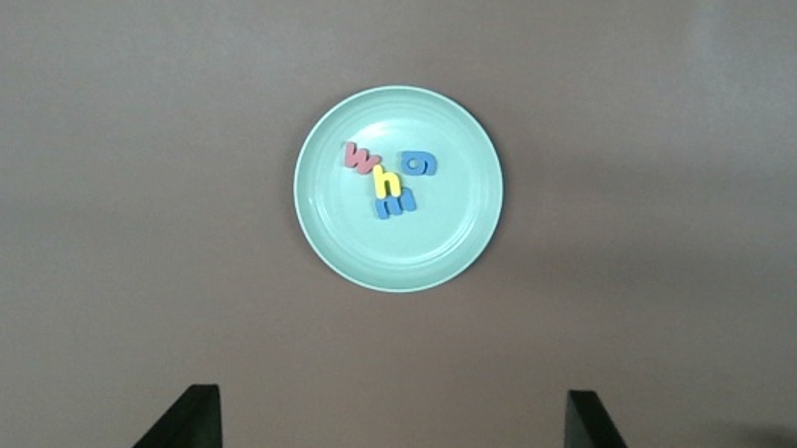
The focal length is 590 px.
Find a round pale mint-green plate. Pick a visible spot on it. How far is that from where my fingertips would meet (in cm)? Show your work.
Where the fingertips would meet: at (394, 418), depth ≈ 16.4 cm
Round pale mint-green plate: at (407, 250), depth ≈ 58.7 cm
Forward = object depth − fingertip depth = 58.7 − 16.4 = 42.3 cm
Right of the fingertips ≈ -1.3 cm
Down from the fingertips ≈ -0.9 cm
Straight-line distance = √(forward² + right² + down²) = √(42.3² + (-1.3)² + (-0.9)²) = 42.3 cm
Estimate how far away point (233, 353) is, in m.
0.610
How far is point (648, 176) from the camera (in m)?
0.587
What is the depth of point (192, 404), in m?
0.136
